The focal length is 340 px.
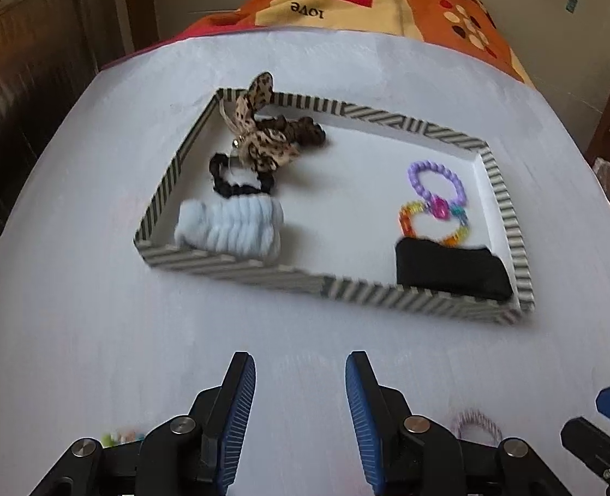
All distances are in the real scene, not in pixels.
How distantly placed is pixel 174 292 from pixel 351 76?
1.144 ft

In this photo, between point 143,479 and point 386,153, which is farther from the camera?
point 386,153

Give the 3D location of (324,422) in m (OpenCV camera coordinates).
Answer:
(0.014, 0.118, 0.206)

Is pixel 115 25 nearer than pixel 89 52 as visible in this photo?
No

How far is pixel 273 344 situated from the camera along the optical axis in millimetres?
235

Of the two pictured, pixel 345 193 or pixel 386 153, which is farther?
pixel 386 153

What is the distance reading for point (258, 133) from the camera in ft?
1.035

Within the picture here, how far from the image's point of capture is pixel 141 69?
0.396 metres

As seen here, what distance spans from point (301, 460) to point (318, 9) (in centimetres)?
58.2

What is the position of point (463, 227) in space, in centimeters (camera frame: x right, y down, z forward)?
(16.0, -2.3, 31.3)

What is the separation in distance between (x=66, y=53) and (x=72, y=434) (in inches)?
24.34

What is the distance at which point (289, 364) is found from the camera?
228mm

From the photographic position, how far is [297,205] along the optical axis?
0.307m

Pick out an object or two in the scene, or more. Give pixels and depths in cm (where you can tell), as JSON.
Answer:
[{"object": "black scrunchie", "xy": [235, 190]}, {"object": "striped tray", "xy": [246, 270], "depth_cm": 24.0}, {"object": "orange patterned cloth", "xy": [377, 1], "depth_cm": 44.6}, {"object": "pale blue scrunchie", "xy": [230, 231], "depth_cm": 24.4}, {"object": "purple bead bracelet", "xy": [435, 181]}, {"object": "leopard bow", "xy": [259, 141], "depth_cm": 31.4}]

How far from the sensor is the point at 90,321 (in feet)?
0.736

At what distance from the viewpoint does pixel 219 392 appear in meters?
0.088

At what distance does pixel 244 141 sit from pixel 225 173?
3.7 cm

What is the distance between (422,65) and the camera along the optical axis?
42.2 centimetres
